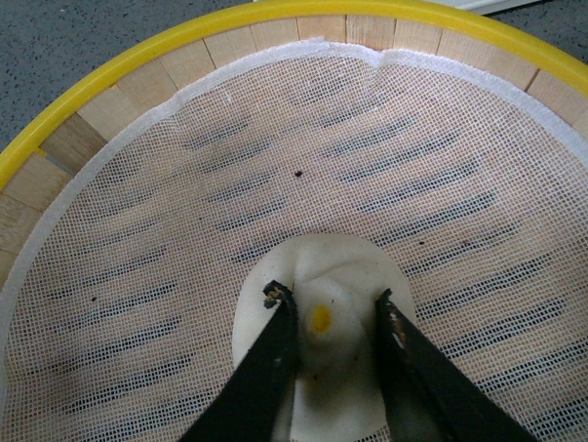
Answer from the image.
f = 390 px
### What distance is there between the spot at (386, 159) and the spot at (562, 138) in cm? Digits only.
5.6

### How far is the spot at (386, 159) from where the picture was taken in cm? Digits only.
14.8

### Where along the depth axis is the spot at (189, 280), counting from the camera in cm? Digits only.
14.1

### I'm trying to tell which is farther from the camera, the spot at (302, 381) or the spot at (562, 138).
spot at (562, 138)

